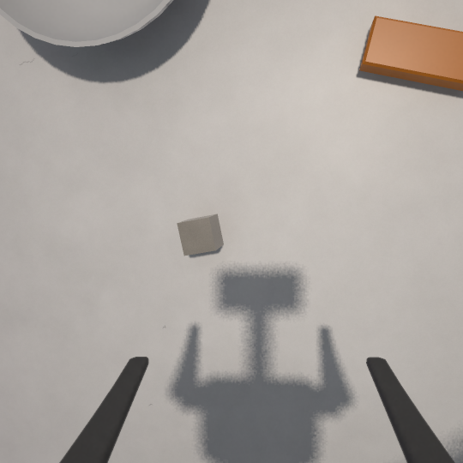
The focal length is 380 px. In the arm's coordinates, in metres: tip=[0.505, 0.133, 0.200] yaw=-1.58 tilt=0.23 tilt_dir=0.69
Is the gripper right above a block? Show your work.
Block: at (200, 234)
Going straight down, the gripper lands at: (284, 272)
Offset right in the picture ≈ -0.055 m
Offset up in the picture ≈ 0.030 m
Picture right, in the arm's axes = (cos(yaw), sin(yaw)) = (cos(-1.58), sin(-1.58)) = (-0.009, -1.000)
Picture up, in the arm's axes = (-sin(yaw), cos(yaw)) = (1.000, -0.009)
Move = offset right × picture right + offset up × picture up = -0.055 × (-0.009, -1.000) + 0.030 × (1.000, -0.009) = (0.030, 0.055) m
Goal = tip + move = (0.505, 0.133) + (0.030, 0.055) = (0.535, 0.188) m
Distance to move = √(0.030² + 0.055²) = 0.063 m
Lined up (within 0.02 m)? 0.063 ≥ 0.02, so no
